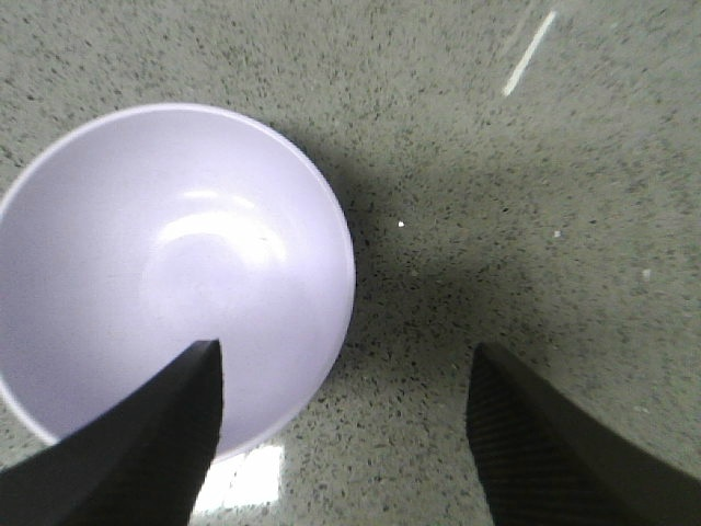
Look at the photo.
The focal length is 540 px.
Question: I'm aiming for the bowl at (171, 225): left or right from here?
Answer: Left.

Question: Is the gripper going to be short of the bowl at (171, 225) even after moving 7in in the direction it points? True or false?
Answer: False.

